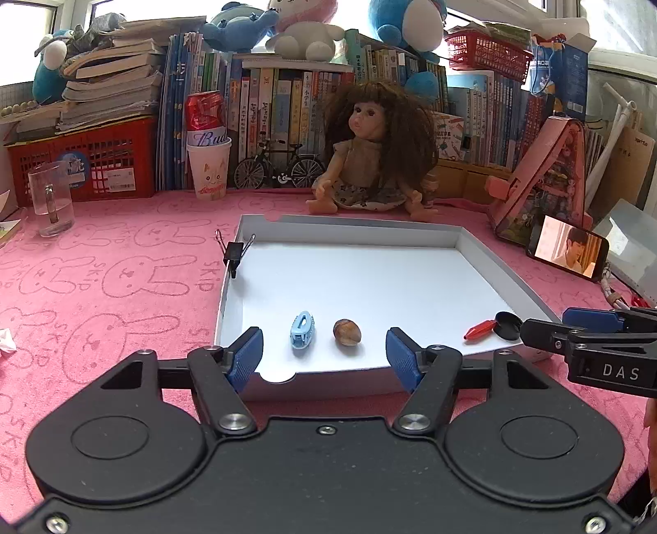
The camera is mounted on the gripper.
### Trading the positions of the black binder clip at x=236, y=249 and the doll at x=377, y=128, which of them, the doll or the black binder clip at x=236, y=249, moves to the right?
the black binder clip

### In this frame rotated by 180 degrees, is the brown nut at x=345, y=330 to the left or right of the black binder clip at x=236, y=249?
left

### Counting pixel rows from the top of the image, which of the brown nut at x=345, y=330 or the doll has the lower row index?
the doll

